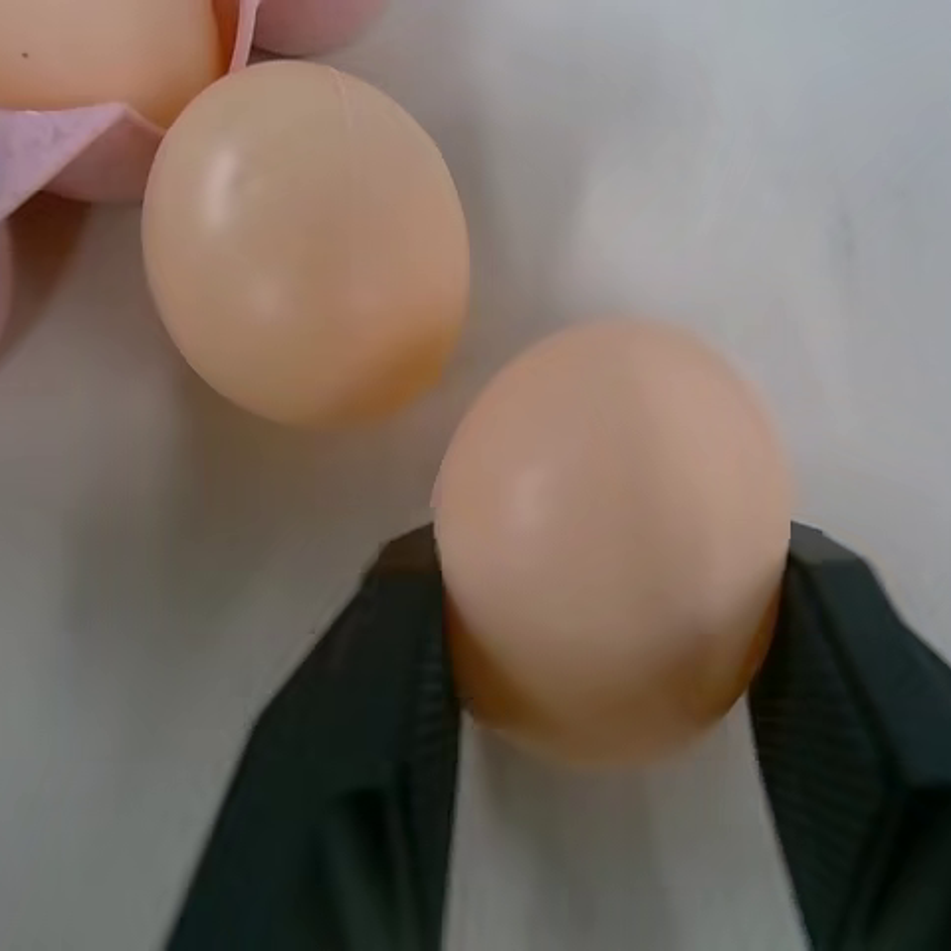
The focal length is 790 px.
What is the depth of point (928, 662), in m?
0.066
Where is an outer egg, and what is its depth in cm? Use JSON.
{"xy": [609, 535], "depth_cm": 6.9}
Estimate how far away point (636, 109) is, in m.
0.145
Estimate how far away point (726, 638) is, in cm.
7.2
